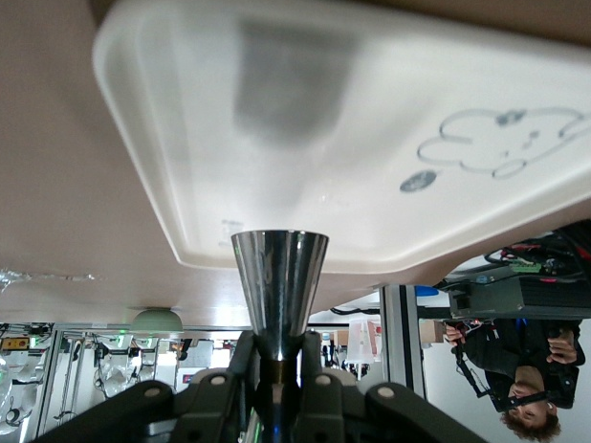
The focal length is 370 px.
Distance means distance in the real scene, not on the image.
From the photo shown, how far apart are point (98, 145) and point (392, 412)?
0.162 m

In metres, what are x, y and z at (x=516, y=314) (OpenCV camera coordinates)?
(0.276, 0.116, 0.451)

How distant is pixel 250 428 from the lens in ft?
0.443

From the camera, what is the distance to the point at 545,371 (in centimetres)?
174.8

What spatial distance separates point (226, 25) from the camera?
104mm

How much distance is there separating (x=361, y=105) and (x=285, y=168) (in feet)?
0.197

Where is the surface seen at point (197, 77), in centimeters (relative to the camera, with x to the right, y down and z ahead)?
(-3.3, -4.8, 12.4)

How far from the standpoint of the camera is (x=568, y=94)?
5.20 inches

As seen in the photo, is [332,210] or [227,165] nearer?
[227,165]

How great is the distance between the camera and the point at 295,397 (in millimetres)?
140

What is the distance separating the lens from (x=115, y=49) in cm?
10.5

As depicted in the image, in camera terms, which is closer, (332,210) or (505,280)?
(332,210)

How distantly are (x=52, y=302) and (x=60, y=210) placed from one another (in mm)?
664

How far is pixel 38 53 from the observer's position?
0.386 feet

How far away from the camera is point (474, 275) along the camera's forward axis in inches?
18.62

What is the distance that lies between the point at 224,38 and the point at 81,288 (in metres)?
0.602

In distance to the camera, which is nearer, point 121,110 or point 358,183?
point 121,110

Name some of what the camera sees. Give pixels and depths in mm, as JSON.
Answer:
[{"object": "silver conical metal cup", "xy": [278, 281], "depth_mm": 144}]
